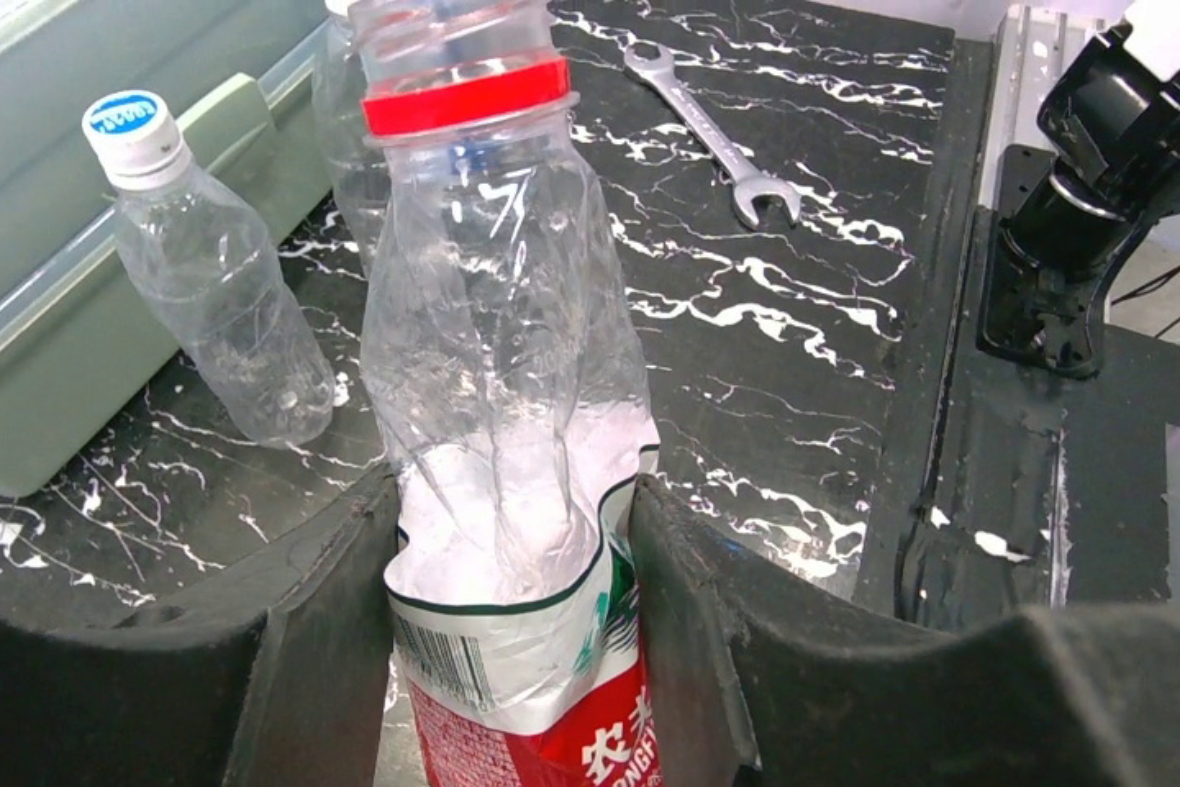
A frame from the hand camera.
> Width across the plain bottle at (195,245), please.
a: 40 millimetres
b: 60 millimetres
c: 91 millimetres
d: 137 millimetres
b: 60 millimetres
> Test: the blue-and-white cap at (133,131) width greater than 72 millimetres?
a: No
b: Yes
a: No
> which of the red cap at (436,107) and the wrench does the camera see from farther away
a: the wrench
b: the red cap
a: the wrench
